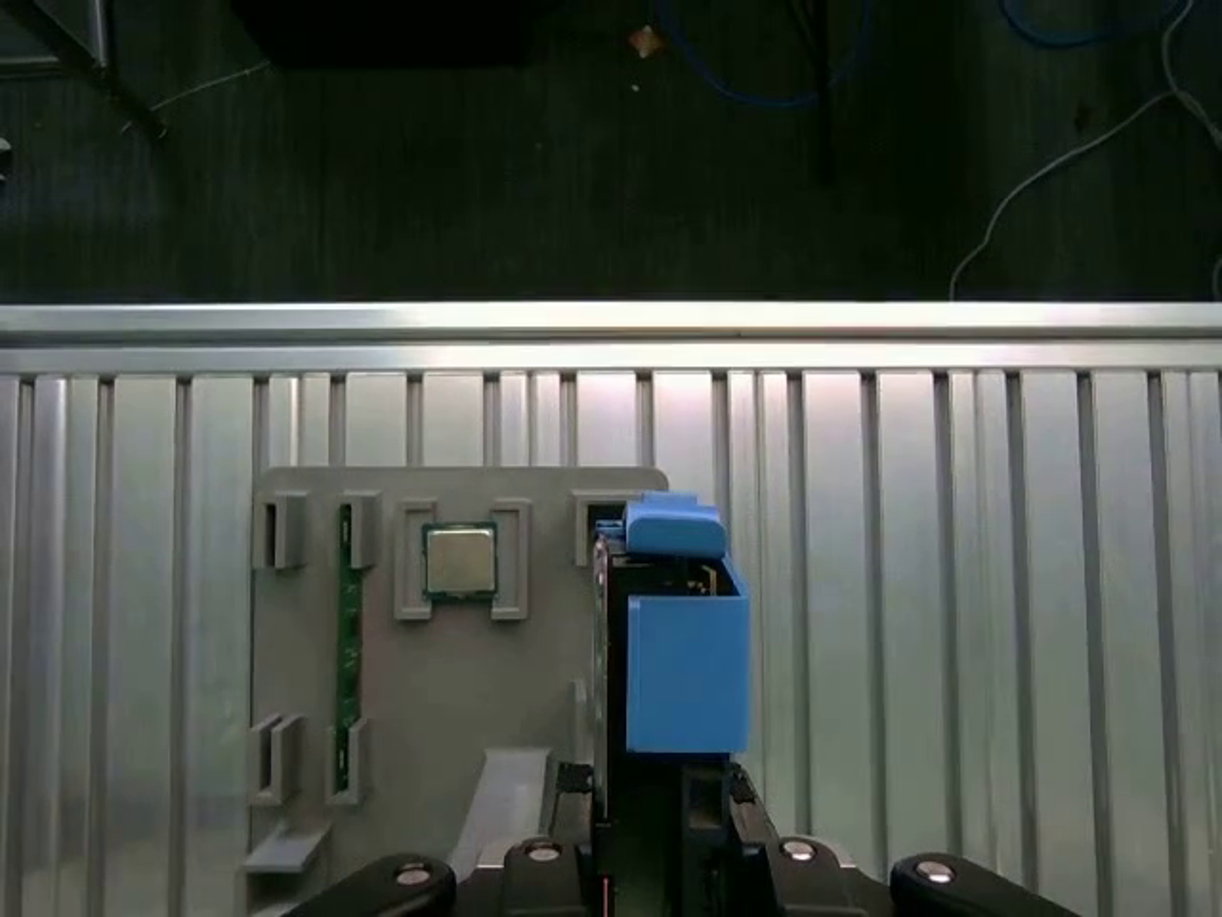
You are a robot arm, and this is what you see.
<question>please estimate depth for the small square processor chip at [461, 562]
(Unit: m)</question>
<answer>Around 0.366 m.</answer>
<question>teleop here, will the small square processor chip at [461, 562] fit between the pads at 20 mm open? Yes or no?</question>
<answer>No</answer>
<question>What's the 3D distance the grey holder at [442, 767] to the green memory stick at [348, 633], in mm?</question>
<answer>About 83 mm, straight-line.</answer>
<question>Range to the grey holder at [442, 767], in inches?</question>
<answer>Its depth is about 14.7 in.</answer>
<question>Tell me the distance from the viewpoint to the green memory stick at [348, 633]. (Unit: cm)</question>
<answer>Somewhere near 35.9 cm.</answer>
